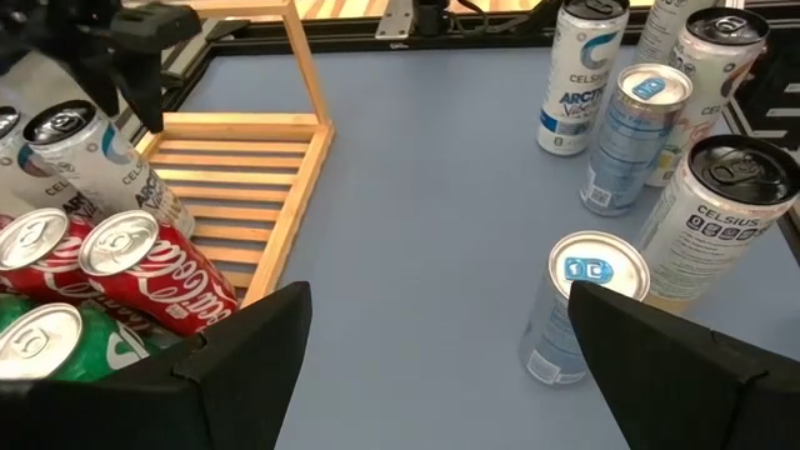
Along the camera's viewing axis, the silver can near x=73, y=136 is 29.4 centimetres out.
The black-topped can near x=731, y=191 sits 20.5 centimetres from the gripper's fingertips.
In the gripper's forward direction, the gap from the tips to the tray near x=238, y=161 measures 39.4 centimetres.
In the plane normal to the approach direction, the tool must move to align with the silver can near x=73, y=136 by 25.4 centimetres to the left and 1.8 centimetres up.
Measured from the fingertips, the red cola can near x=43, y=238 is 31.5 centimetres away.
Relative to the end effector, the tray near x=238, y=161 falls on the left.
Relative to the jaws, the side-to-side position of the red Coca-Cola can near x=143, y=264 is 18.4 centimetres to the left.
